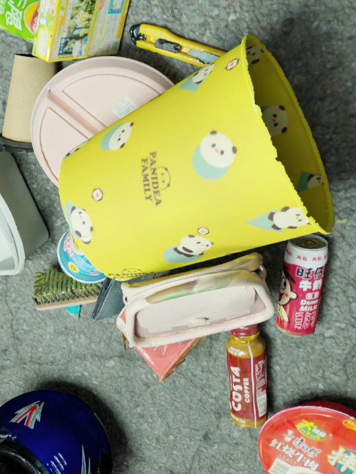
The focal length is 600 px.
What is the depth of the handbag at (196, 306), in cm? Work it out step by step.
Endpoints: (116, 323), (267, 286)
Real span ~ 18.6 cm
Span in the image = sqrt((267 - 116)**2 + (323 - 286)**2) = 155 px
Depth = focal length * real span / span in the image = 600 * 18.6 / 155 = 72.0 cm
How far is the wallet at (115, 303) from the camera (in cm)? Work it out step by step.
Endpoints: (92, 318), (157, 274)
Real span ~ 12.0 cm
Span in the image = sqrt((157 - 92)**2 + (318 - 274)**2) = 78 px
Depth = focal length * real span / span in the image = 600 * 12.0 / 78 = 92.3 cm
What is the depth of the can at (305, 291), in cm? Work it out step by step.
Endpoints: (309, 234), (295, 336)
Real span ~ 13.7 cm
Span in the image = sqrt((309 - 295)**2 + (336 - 234)**2) = 103 px
Depth = focal length * real span / span in the image = 600 * 13.7 / 103 = 79.8 cm
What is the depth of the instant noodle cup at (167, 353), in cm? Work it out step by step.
Endpoints: (118, 314), (198, 345)
Real span ~ 12.6 cm
Span in the image = sqrt((198 - 118)**2 + (345 - 314)**2) = 86 px
Depth = focal length * real span / span in the image = 600 * 12.6 / 86 = 87.9 cm
